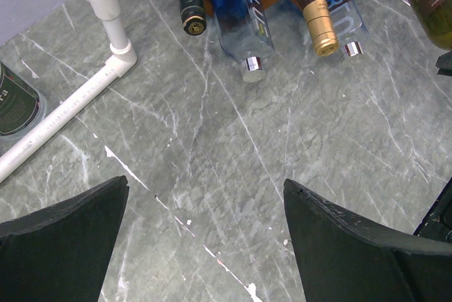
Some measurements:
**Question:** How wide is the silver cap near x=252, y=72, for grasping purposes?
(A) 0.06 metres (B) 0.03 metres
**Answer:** B

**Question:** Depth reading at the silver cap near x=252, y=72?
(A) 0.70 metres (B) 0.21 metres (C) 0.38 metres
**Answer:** C

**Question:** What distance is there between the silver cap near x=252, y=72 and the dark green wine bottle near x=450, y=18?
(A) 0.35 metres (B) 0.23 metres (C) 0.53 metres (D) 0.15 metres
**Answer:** B

